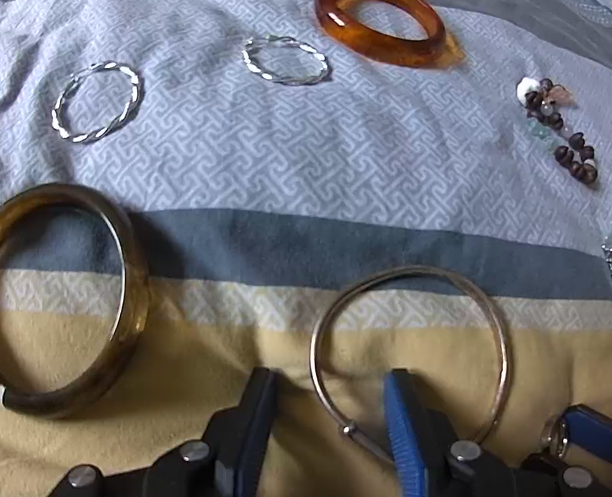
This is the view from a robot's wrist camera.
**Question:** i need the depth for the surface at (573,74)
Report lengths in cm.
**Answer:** 20.9

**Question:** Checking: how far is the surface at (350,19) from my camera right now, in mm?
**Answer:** 166

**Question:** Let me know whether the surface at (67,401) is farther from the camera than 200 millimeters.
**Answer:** No

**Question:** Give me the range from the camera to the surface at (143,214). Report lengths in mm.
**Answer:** 115

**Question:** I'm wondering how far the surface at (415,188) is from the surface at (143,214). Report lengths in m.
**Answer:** 0.094

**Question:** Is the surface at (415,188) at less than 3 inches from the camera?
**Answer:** No

